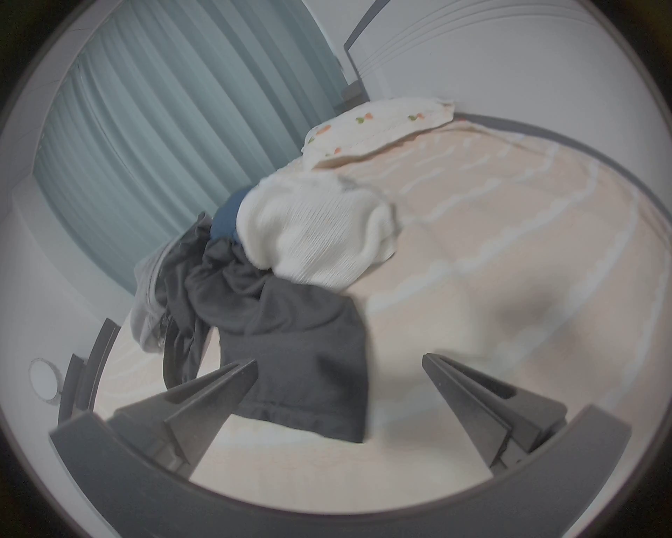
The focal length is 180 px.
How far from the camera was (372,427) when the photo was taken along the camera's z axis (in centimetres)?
8.7

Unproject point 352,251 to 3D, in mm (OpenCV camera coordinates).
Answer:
(15, -15, 152)

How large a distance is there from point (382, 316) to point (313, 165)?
390 millimetres

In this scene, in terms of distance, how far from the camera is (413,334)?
0.116 meters

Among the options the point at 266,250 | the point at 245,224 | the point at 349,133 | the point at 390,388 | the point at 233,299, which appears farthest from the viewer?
the point at 349,133

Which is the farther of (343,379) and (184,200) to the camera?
(184,200)

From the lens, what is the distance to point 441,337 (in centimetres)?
10.6

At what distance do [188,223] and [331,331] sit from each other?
5.725 feet

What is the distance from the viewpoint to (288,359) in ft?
0.408

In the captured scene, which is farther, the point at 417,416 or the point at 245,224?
the point at 245,224

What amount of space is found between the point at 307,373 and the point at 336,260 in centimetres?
9.1

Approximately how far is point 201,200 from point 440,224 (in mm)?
1611

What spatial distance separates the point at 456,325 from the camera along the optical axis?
0.345 feet

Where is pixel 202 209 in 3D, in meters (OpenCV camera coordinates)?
(-1.072, -0.483, 1.222)

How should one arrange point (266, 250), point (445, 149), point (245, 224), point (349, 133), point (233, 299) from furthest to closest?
1. point (349, 133)
2. point (445, 149)
3. point (233, 299)
4. point (266, 250)
5. point (245, 224)

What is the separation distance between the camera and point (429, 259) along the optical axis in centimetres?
14.9

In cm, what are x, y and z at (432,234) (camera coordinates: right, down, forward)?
(9.6, -3.4, 16.4)

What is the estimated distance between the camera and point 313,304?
0.141 m

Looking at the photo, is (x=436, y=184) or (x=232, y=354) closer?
(x=232, y=354)

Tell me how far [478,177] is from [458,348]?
226 mm

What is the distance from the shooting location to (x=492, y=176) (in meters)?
0.175

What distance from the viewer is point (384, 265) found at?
0.166m

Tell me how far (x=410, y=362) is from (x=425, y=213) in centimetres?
15.8
